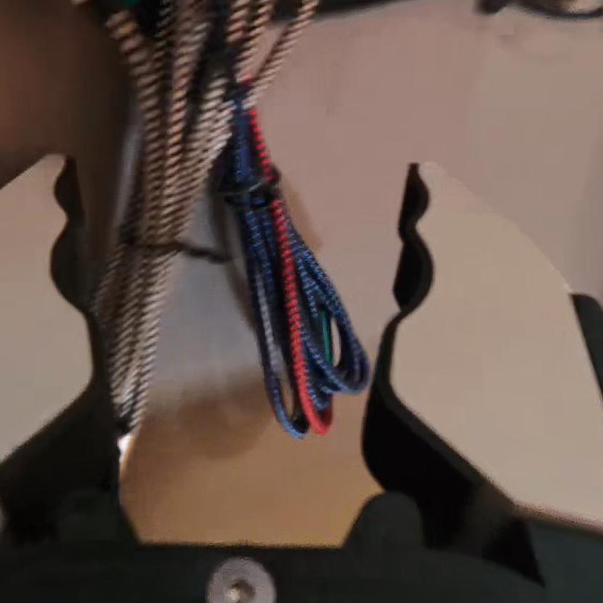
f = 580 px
[request] Okay, how far behind the spot at column 109, row 600 does the spot at column 583, row 288 sit, in inches? Format: JSON
[reply] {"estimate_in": 11.2}
[request] What is the true 3D distance from the spot at column 315, row 488 to the spot at column 274, row 443, in inches? Format: JSON
[reply] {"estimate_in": 1.4}
[request] Find out if the spot at column 80, row 454 is farther than 7 in from the camera
Format: JSON
[reply] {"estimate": false}
[request] Is the spot at column 518, row 402 more remote from the camera than the spot at column 315, row 488? Format: JSON
[reply] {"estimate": false}
